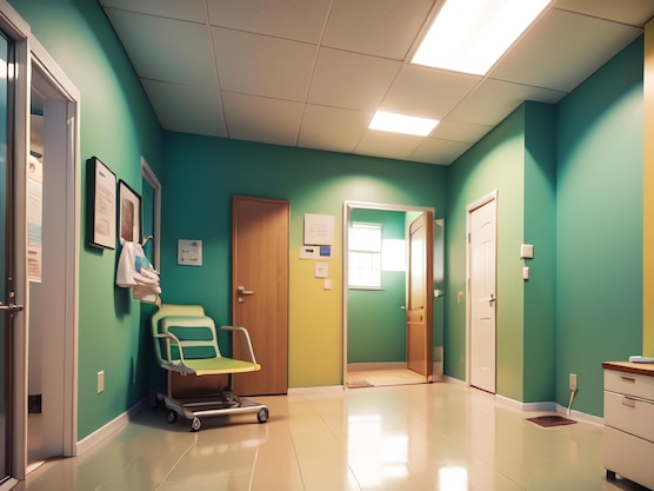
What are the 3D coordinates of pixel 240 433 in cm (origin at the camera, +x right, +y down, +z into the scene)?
(-61, 133, 263)

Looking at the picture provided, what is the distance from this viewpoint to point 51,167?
80.5 inches

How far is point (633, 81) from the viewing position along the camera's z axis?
2655 mm

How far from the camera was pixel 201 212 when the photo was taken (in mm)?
4014

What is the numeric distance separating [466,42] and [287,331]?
10.1 feet

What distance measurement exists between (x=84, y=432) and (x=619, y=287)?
3.62 m

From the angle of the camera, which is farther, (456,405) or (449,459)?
(456,405)

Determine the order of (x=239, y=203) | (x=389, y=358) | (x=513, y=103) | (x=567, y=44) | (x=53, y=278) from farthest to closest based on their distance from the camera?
(x=389, y=358) → (x=239, y=203) → (x=513, y=103) → (x=567, y=44) → (x=53, y=278)

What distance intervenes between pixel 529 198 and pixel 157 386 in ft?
12.9

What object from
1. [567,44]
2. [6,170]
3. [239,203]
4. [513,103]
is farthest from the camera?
[239,203]

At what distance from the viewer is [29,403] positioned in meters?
2.69

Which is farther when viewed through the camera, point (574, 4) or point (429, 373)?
point (429, 373)

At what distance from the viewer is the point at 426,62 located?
111 inches

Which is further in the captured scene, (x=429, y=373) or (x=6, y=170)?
(x=429, y=373)

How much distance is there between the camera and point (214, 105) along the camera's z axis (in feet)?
11.3

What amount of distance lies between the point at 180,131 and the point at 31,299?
2.17 m

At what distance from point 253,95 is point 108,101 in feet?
3.90

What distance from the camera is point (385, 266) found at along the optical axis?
606 centimetres

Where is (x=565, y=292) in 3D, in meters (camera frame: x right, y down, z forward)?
(2.03, 0.40, 3.24)

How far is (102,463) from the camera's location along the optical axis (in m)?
2.03

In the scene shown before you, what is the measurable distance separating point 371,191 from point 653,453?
3356mm

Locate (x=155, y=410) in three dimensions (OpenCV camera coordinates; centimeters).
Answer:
(-149, 143, 324)

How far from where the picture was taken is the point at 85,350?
213cm
